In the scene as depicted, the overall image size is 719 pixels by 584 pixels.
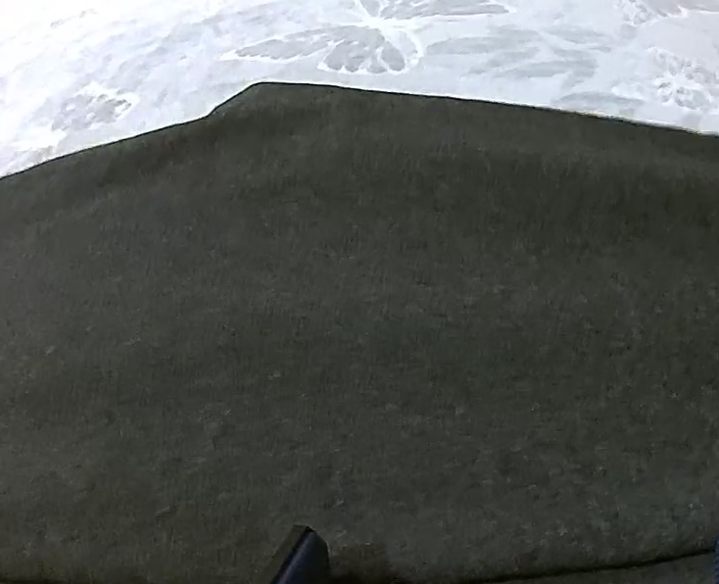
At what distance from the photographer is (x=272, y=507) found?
139 mm

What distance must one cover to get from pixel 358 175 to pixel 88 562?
14.9 cm

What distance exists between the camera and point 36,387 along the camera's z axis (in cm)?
17.2

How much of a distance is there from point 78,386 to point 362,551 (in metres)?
0.101

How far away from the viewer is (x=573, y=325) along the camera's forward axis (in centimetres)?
16.1

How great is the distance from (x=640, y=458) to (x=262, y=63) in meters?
0.288

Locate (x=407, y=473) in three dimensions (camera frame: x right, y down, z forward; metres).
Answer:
(0.011, 0.043, 0.141)

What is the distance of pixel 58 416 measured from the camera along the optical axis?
0.164 meters

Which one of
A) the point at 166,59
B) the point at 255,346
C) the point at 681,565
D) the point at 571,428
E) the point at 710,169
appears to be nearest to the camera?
the point at 681,565

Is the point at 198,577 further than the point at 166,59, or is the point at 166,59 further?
the point at 166,59

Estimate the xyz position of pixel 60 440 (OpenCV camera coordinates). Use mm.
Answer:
(-90, 38, 158)

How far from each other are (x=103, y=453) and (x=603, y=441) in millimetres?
134

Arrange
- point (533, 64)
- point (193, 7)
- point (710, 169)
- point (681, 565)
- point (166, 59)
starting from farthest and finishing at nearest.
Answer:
point (193, 7)
point (166, 59)
point (533, 64)
point (710, 169)
point (681, 565)

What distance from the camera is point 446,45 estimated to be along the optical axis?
0.318m

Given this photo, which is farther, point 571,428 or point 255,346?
point 255,346

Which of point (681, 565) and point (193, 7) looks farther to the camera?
point (193, 7)

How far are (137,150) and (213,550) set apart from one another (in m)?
0.173

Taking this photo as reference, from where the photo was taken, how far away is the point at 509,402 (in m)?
0.150

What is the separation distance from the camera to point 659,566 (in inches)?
4.62

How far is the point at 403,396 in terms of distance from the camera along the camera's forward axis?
0.155 metres

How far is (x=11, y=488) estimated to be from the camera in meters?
0.149

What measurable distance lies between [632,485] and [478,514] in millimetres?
38

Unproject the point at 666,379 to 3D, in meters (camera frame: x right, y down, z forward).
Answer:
(0.081, 0.023, 0.146)
